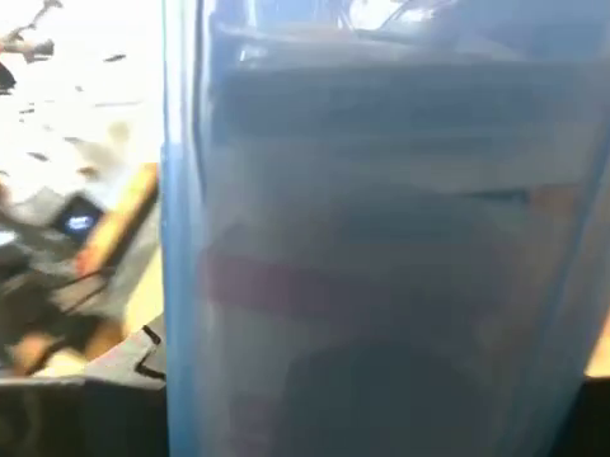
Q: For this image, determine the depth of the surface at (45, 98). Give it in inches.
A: approx. 119.1 inches
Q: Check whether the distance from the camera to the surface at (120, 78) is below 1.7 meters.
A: nope
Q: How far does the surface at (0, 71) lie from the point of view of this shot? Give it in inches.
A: approx. 109.9 inches
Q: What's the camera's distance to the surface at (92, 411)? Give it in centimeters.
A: approx. 3.4 centimeters
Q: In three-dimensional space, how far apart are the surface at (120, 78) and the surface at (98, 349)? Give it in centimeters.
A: approx. 307.2 centimeters
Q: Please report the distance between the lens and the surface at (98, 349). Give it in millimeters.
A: approx. 581 millimeters
